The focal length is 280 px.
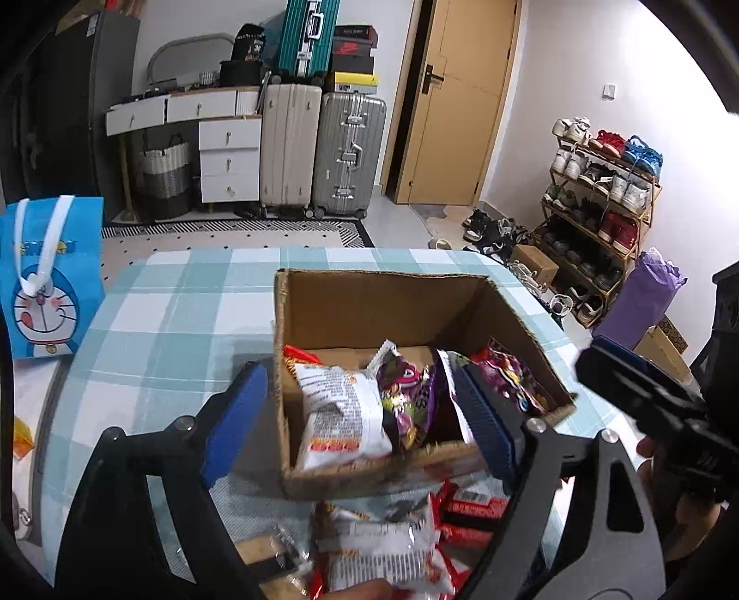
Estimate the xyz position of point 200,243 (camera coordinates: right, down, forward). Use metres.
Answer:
(-1.023, -0.300, 1.600)

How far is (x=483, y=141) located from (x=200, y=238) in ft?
9.124

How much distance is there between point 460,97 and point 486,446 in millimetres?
2906

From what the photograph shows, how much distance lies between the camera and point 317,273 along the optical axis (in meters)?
0.292

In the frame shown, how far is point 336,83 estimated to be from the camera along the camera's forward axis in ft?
5.174

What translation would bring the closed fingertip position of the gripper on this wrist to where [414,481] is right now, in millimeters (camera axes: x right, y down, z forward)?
(46, 128, 69)

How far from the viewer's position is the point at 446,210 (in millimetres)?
2741

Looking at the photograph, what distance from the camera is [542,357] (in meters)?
0.241

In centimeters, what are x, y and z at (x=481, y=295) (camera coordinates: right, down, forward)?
(15.6, 0.7, 34.4)

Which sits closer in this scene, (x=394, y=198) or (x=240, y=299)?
(x=240, y=299)

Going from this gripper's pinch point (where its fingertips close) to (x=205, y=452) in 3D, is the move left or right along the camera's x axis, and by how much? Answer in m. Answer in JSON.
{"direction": "left", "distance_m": 0.044}

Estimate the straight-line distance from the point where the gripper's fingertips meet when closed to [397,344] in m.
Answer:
0.256

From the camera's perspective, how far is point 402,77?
6.549 ft

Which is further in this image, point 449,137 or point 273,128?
point 449,137

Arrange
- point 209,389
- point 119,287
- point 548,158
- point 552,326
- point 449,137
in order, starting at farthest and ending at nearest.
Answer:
point 449,137
point 548,158
point 552,326
point 119,287
point 209,389

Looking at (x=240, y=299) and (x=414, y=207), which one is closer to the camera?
(x=240, y=299)

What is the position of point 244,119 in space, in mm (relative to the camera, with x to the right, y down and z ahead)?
(-778, -1138, 1536)

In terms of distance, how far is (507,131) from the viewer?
2.431 metres

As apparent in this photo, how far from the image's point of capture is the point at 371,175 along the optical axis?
199.7 centimetres

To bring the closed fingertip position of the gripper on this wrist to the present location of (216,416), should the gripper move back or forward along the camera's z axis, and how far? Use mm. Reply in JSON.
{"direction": "back", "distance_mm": 53}

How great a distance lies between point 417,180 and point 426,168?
150 mm

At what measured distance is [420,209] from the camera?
262.5cm

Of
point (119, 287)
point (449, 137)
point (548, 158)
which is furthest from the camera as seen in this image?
point (449, 137)

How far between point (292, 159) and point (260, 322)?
173.1 cm

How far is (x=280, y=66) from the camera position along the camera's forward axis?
4.583 ft

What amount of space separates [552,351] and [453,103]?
2572 mm

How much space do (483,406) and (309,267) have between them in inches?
18.79
